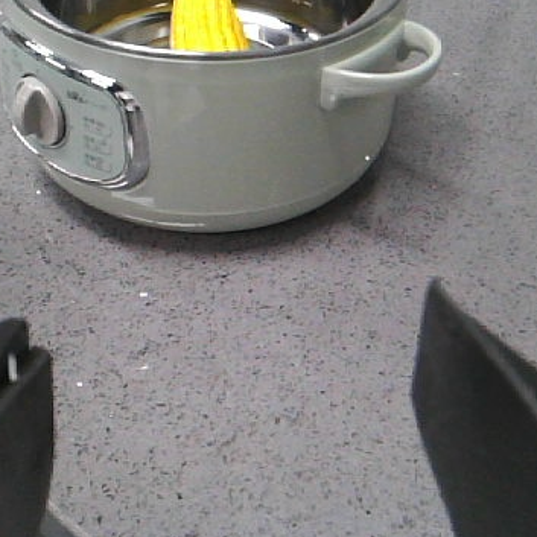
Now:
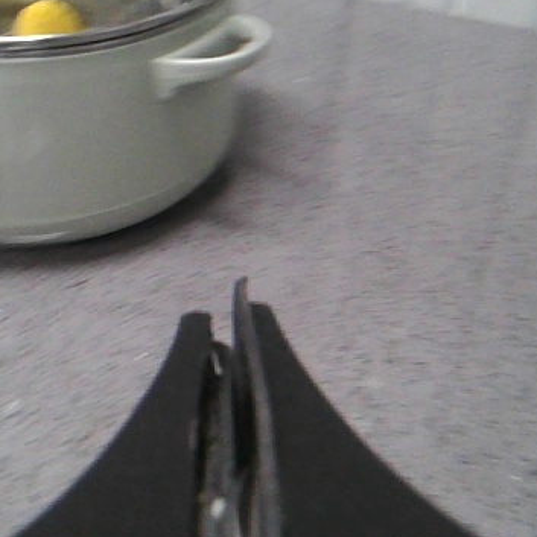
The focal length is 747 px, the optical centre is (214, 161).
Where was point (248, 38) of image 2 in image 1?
[420, 47]
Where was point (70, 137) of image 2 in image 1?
[235, 138]
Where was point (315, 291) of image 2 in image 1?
hidden
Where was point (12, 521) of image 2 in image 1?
[158, 513]
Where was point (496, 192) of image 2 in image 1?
out of view
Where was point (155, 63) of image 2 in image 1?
[324, 72]
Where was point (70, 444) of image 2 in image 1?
[213, 444]
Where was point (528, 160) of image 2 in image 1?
out of view
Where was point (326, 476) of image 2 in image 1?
on the gripper
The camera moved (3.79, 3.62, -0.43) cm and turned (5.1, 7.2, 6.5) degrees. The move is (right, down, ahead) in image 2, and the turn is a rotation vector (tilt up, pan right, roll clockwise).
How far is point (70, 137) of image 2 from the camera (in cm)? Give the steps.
Same point in image 1: (235, 138)
Lens distortion: small
With the camera's turn undone = (235, 138) rotated by (-5.1, -7.2, -6.5) degrees = (142, 208)
Disparity in x = 142 - 70 = 72 px
Pixels from centre = 142 - 214 = -72 px
Depth = (focal length · move right - pixels from centre · move ahead) / disparity = (747 · 3.79 - (-72) · (-0.43)) / 72 = (2831.13 - 30.96) / 72 = 2800.17 / 72 = 38.9 cm
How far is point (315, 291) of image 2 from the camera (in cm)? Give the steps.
Same point in image 1: hidden, so can't triangulate
Depth ≈ 42.1 cm
